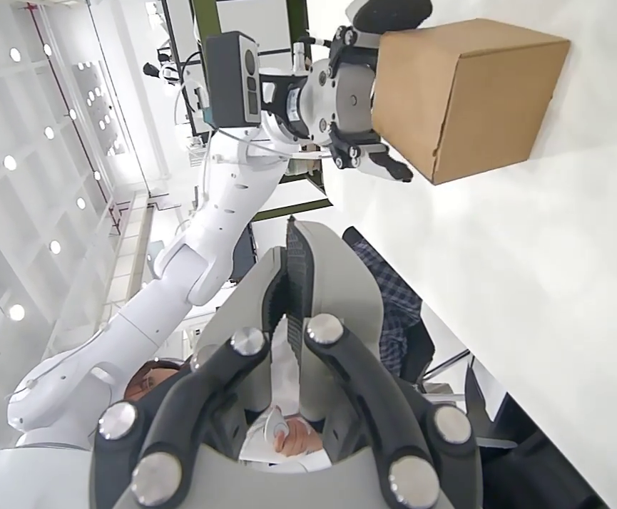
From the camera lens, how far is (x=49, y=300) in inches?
180.16

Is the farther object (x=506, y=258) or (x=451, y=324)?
(x=451, y=324)

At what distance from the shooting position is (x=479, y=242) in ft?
1.03

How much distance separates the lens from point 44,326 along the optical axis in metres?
4.31

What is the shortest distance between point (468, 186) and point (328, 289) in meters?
0.26

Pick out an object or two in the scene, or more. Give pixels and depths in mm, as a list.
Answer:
- carton (466, 95): 187 mm

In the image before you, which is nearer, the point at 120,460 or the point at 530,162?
the point at 120,460

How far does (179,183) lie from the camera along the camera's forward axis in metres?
6.19

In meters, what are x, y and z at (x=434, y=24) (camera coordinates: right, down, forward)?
(0.110, -0.203, 0.287)

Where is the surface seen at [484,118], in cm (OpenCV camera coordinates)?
(10.6, -8.2, 20.0)

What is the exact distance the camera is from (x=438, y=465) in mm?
65

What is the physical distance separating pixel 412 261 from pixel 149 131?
6.50 meters

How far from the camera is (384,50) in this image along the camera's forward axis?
22.2cm

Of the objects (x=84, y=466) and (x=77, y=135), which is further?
(x=77, y=135)

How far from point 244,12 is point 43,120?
5.96 meters

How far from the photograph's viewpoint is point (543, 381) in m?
0.28

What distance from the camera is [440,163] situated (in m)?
0.21

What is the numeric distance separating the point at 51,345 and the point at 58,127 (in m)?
3.61
